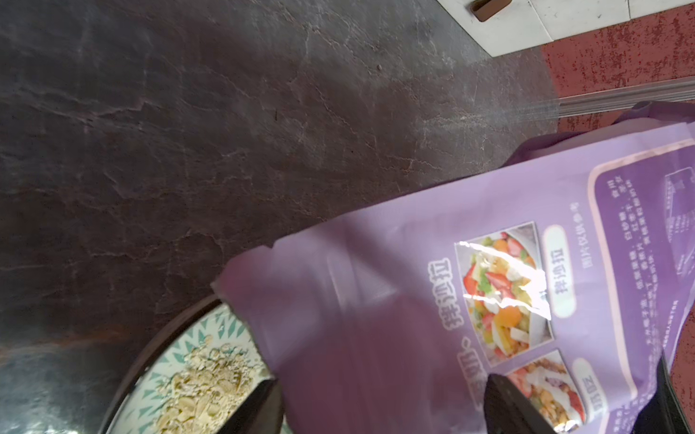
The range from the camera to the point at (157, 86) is 15.9 centimeters.
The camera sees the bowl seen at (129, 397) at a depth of 10.7 centimeters.
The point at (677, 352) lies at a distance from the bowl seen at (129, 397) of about 79.2 centimeters.
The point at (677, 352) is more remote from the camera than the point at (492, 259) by 40.8 centimeters.
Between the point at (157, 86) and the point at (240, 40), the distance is 5.1 centimeters.
